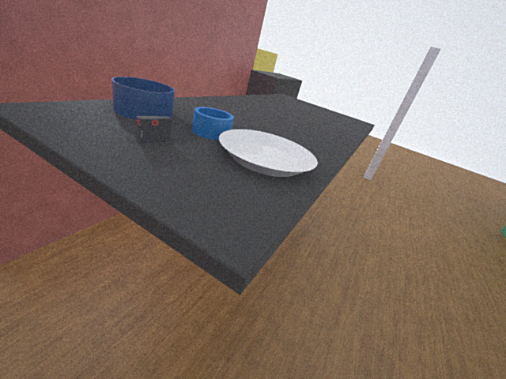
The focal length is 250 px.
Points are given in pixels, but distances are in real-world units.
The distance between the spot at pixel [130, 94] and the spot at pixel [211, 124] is 0.181m.
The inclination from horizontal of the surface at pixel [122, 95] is 89 degrees.
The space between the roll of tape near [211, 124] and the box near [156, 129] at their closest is 0.081m.
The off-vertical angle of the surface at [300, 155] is 48 degrees.
